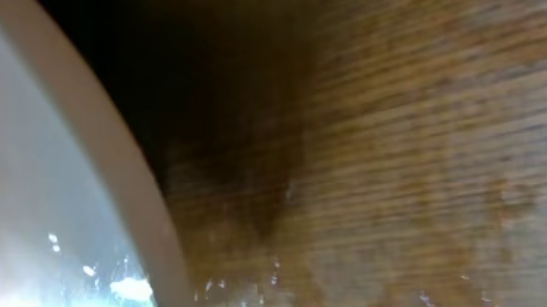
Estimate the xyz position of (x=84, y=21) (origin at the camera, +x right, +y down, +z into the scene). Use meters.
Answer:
(-0.043, -0.030, 0.104)

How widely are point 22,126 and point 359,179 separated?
71mm

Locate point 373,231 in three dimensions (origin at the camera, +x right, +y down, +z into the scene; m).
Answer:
(0.022, 0.017, 0.107)

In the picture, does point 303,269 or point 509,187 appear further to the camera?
point 303,269

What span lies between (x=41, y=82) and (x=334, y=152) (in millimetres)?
59

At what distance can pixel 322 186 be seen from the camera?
0.105m

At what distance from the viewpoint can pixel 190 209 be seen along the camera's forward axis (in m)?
0.119

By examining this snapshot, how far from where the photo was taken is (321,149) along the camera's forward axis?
101 mm

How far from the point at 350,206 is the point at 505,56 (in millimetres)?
42

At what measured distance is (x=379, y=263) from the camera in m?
0.110

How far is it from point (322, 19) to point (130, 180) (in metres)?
0.046

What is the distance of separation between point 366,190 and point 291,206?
0.017 m

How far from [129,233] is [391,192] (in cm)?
5.5

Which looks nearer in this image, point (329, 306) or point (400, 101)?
point (400, 101)

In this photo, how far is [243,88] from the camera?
0.329 ft

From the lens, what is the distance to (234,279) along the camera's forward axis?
0.413 feet

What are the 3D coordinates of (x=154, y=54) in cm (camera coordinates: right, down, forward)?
(-2.6, -2.2, 10.3)

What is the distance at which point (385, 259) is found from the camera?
10.9 cm

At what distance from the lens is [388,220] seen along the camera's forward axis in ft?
0.342

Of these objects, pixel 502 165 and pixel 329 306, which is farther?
pixel 329 306

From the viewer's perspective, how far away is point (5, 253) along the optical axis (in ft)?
0.366
